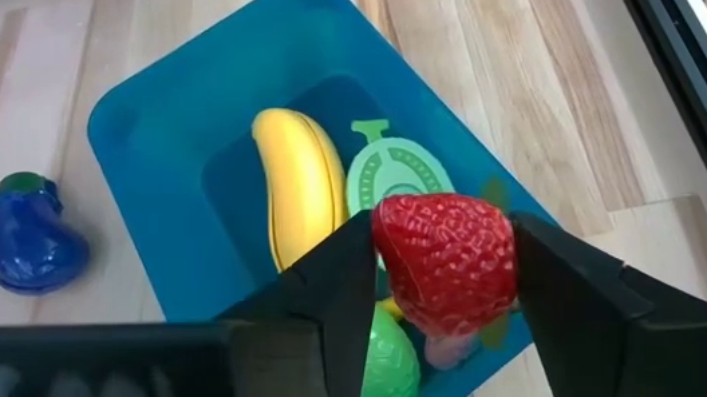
- the red strawberry depth (centimetres): 9
- the red strawberry physical width (centimetres): 3
- range to the banana (centimetres): 20
- 3D dist the banana at (299, 205) to the red strawberry at (443, 259) (centimetres): 12
